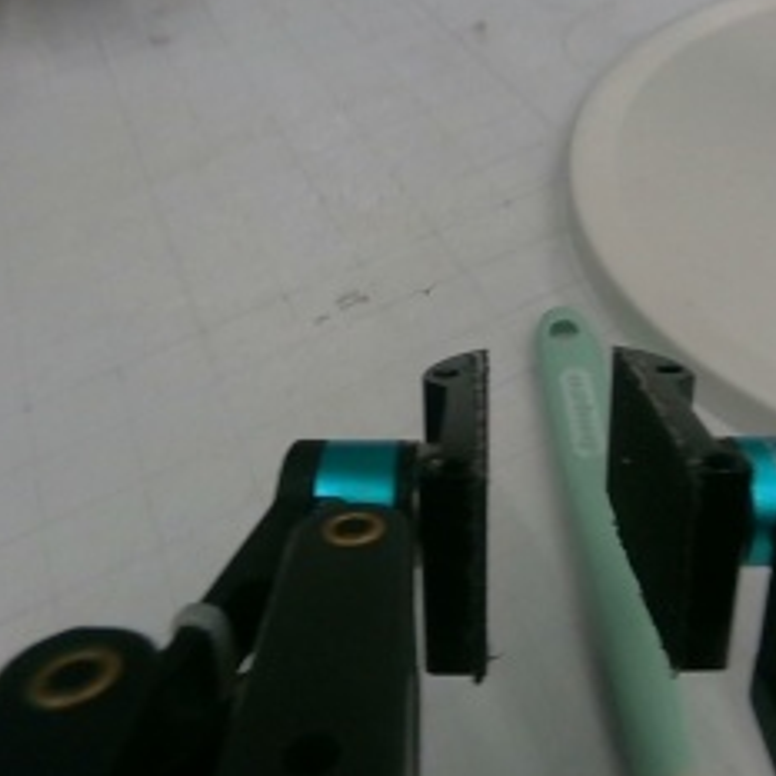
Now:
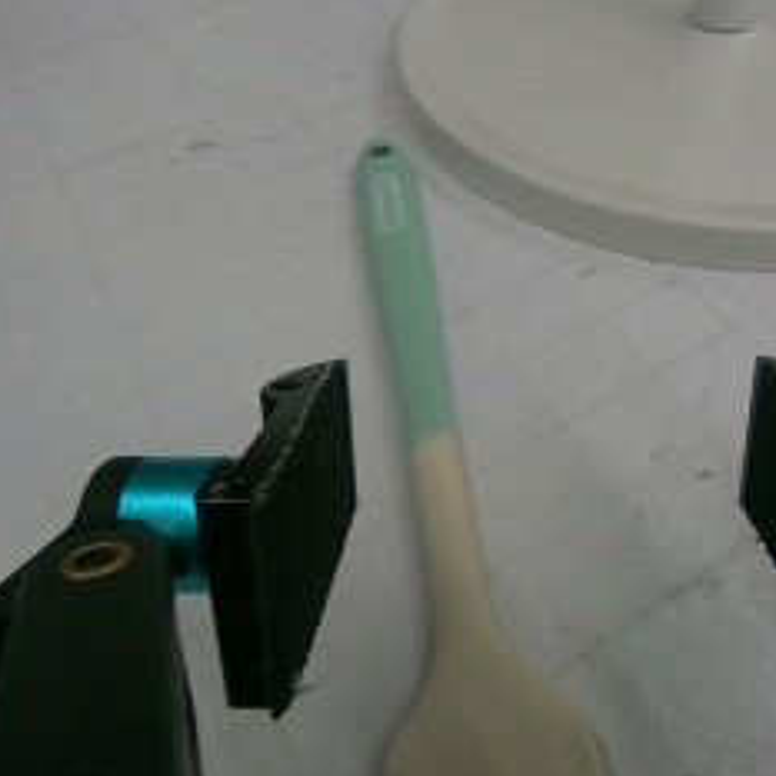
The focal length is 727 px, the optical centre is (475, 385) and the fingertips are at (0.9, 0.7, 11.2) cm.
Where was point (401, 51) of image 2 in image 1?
[575, 181]
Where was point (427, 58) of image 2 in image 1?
[609, 200]
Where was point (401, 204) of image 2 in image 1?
[597, 417]
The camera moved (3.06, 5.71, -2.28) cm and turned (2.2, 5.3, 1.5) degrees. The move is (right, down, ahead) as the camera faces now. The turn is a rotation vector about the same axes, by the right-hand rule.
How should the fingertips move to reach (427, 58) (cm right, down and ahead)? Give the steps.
Match in image 1: (609, 200)
Lens distortion: small
Without the rotation = (609, 200) rotated by (-2.2, -5.3, -1.5) degrees = (535, 229)
Disparity in y = 229 − 58 = 171 px
Pixels from centre = 229 − 385 = -156 px
Depth = (focal length × move down − pixels from centre × move ahead) ÷ disparity = (727 × 5.71 − (-156) × (-2.28)) ÷ 171 = (4151.17 − 355.68) ÷ 171 = 3795.49 ÷ 171 = 22.2 cm
Right of the camera = (x − centre x) × depth ÷ focal length = (427 − 475) × 22.2 ÷ 727 = -1.5 cm
Down from the camera = (y − centre y) × depth ÷ focal length = (58 − 385) × 22.2 ÷ 727 = -10.0 cm
Offset = (right, down, depth) − fingertips = (-1.5, -10.0, 22.2) − (0.9, 0.7, 11.2) = (-2.4, -10.7, 11.0) cm
Between the fingers? no
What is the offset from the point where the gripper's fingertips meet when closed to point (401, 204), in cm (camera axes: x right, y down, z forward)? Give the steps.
Match in image 1: (597, 417)
Lens distortion: small
Without the rotation = (597, 417) rotated by (-2.2, -5.3, -1.5) degrees = (530, 442)
Disparity in y = 442 − 204 = 238 px
Pixels from centre = 442 − 385 = 57 px
Depth = (focal length × move down − pixels from centre × move ahead) ÷ disparity = (727 × 5.71 − 57 × (-2.28)) ÷ 238 = (4151.17 − (-129.96)) ÷ 238 = 4281.13 ÷ 238 = 18.0 cm
Right of the camera = (x − centre x) × depth ÷ focal length = (401 − 475) × 18.0 ÷ 727 = -1.8 cm
Down from the camera = (y − centre y) × depth ÷ focal length = (204 − 385) × 18.0 ÷ 727 = -4.5 cm
Offset = (right, down, depth) − fingertips = (-1.8, -4.5, 18.0) − (0.9, 0.7, 11.2) = (-2.7, -5.2, 6.8) cm
Between the fingers? no
